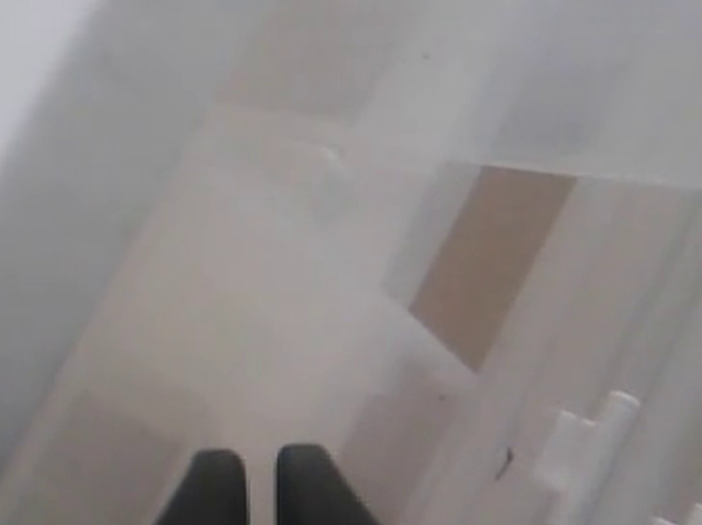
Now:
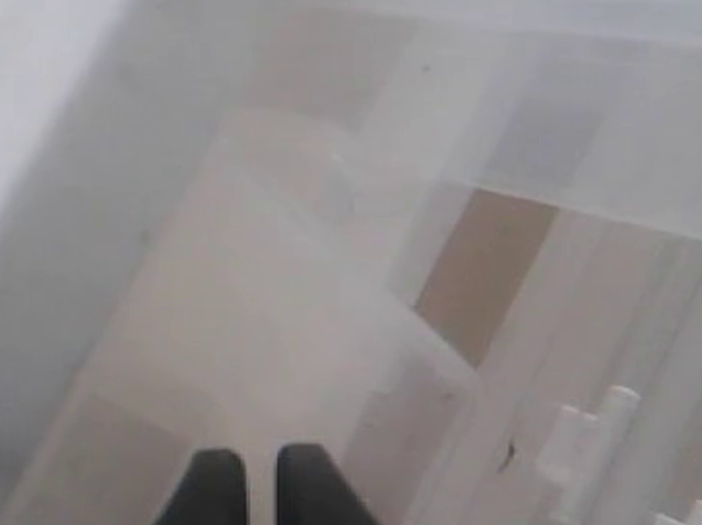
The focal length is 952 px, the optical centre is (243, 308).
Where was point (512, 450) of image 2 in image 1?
[510, 455]
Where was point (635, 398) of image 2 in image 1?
[634, 403]
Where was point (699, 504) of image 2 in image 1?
[698, 508]
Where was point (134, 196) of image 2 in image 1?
[130, 202]
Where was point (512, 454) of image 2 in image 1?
[510, 459]
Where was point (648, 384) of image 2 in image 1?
[647, 387]
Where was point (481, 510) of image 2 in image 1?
[480, 514]
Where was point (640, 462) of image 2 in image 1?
[640, 465]
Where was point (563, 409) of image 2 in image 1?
[562, 413]
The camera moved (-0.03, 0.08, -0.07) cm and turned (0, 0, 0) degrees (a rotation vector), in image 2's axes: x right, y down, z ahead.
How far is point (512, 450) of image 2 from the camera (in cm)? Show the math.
Match in image 1: (510, 455)
Lens distortion: small
Corrected for the turn = (510, 455) rotated by (0, 0, 0) degrees = (510, 455)
Shift in y = 455 - 450 = 5 px, too small to triangulate
Estimated depth ≈ 19.0 cm
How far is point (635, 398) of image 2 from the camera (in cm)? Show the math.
Match in image 1: (634, 403)
Lens distortion: small
Corrected for the turn = (634, 403) rotated by (0, 0, 0) degrees = (634, 403)
Shift in y = 403 - 398 = 5 px, too small to triangulate
Estimated depth ≈ 20.2 cm
